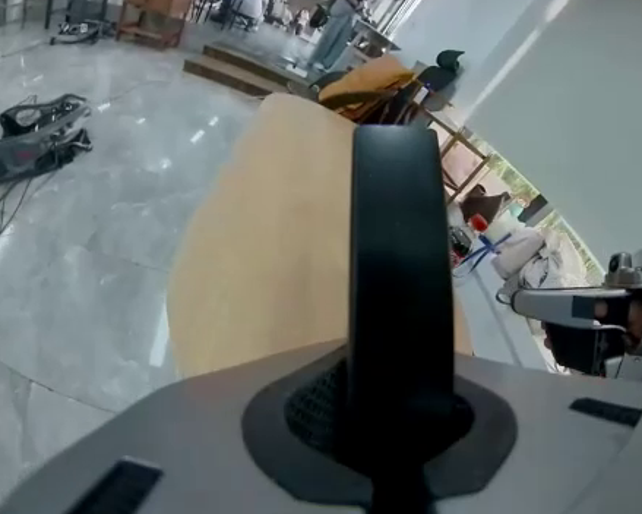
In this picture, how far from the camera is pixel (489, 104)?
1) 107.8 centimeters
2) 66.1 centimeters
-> 1)
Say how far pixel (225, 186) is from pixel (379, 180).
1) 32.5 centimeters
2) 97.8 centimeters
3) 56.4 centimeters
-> 1)
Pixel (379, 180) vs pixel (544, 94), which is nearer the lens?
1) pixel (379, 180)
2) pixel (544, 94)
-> 1)
